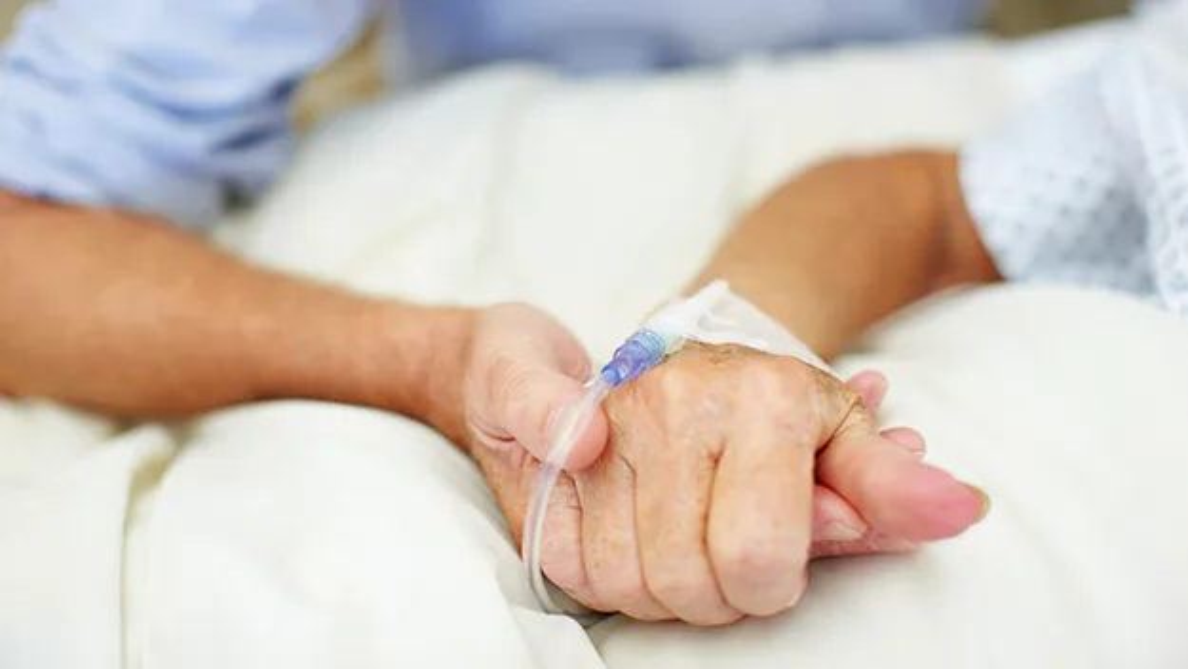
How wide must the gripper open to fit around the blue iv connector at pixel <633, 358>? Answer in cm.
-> 1.1cm
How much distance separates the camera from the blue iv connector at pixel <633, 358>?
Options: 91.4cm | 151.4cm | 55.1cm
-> 55.1cm
